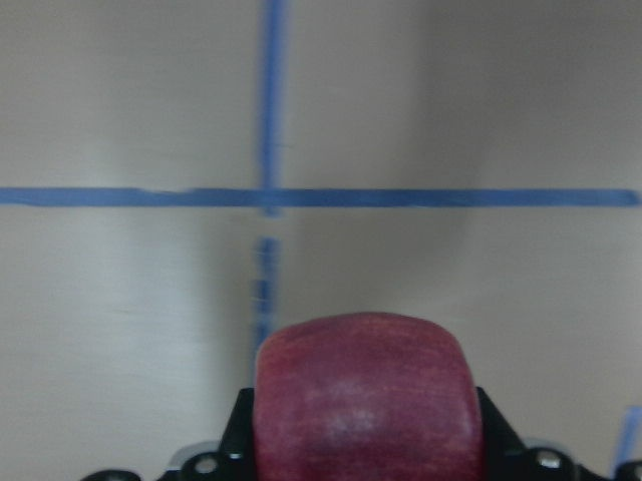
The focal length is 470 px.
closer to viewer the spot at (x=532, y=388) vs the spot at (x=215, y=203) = The spot at (x=215, y=203)
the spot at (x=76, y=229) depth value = 25.8 cm
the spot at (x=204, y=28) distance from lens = 24.0 cm
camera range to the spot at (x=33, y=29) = 23.4 cm
